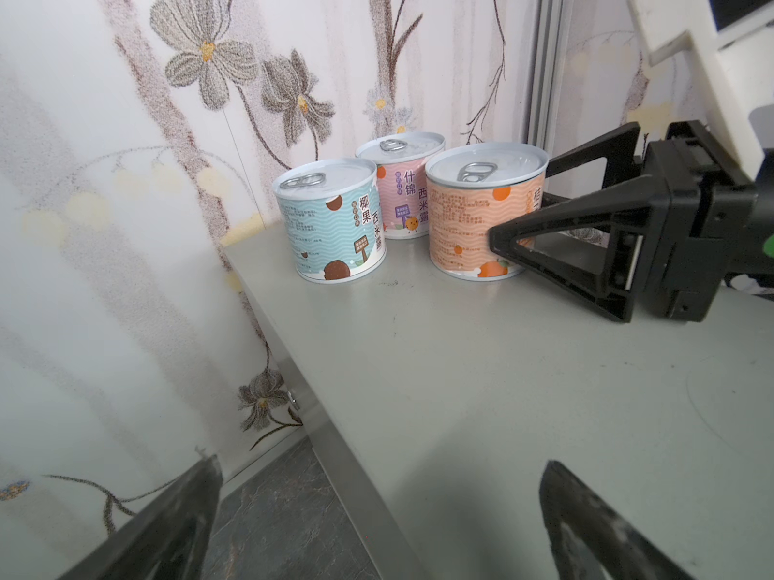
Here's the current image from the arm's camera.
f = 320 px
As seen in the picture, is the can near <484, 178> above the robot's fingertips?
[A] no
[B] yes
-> [B] yes
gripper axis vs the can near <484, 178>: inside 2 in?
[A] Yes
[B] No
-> [B] No
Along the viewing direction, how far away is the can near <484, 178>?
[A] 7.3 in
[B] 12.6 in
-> [A] 7.3 in
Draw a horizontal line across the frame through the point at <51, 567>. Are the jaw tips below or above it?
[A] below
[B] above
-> [B] above
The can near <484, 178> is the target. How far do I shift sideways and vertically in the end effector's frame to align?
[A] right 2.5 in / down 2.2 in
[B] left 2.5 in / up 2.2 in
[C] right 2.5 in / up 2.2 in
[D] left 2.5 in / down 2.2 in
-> [C] right 2.5 in / up 2.2 in
